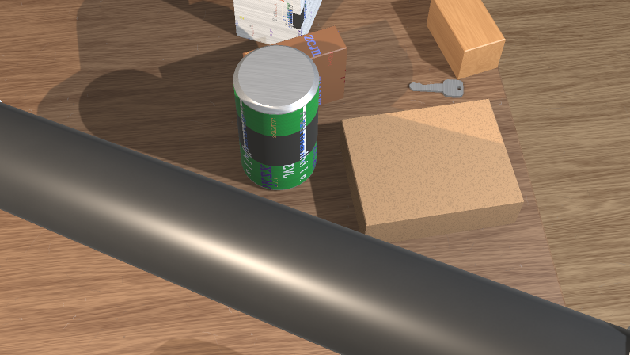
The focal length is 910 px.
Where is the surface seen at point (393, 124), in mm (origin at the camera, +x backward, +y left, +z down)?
(-776, -67, -45)

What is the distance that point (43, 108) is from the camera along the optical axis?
2.710ft

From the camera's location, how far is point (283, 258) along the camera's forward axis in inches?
15.82

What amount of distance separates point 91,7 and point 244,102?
11.05 inches

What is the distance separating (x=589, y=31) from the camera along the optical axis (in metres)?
1.996

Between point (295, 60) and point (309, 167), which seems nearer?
point (295, 60)

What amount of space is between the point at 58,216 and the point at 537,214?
453 mm

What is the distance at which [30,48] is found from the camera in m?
0.861

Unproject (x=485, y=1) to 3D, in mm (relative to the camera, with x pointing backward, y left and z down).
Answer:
(-2036, -380, -392)

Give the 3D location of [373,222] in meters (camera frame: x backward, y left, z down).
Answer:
(-0.728, -0.046, 0.036)

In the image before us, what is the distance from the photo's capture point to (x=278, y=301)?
0.403 metres

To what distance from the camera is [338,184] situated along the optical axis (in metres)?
0.790

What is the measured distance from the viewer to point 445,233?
2.509 ft

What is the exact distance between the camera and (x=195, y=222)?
421 millimetres

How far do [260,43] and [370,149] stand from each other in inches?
6.95

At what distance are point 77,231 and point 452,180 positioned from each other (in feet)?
1.230

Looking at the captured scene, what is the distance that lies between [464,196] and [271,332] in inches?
7.47

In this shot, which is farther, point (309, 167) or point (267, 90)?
point (309, 167)

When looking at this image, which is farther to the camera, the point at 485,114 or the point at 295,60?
the point at 485,114

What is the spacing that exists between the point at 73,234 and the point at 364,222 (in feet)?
1.043

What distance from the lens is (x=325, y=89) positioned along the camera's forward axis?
814mm
